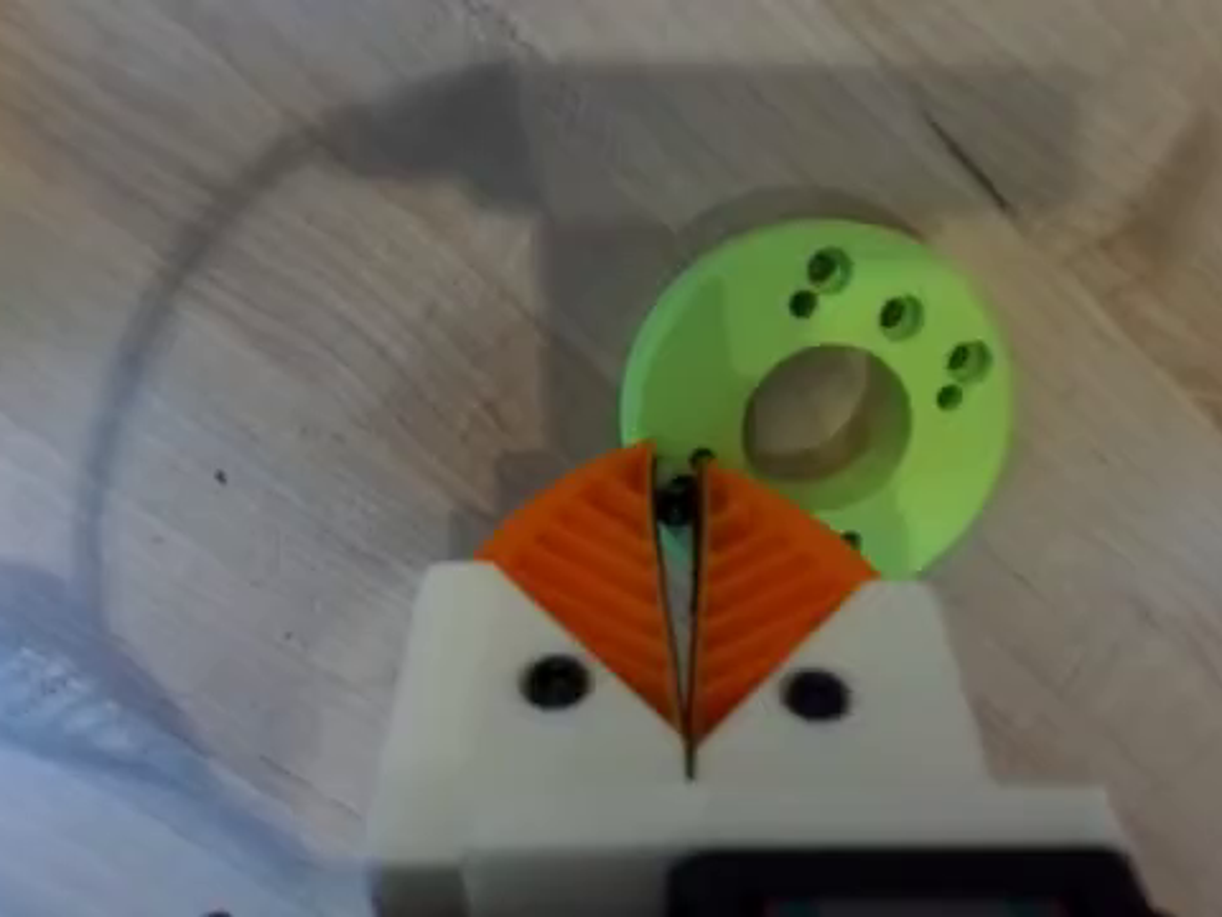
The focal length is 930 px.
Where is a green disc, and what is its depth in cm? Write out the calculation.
Location: (805, 284)
Endpoints: (668, 290), (1002, 459)
Size in the image = √((1002 - 668)² + (459 - 290)²) = 374 px
Physical size ≈ 8.4 cm
Depth = focal length × physical size / size in the image = 930 × 8.4 / 374 = 20.9 cm
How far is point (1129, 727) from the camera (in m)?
0.260
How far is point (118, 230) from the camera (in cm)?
19.1
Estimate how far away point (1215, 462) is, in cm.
24.0
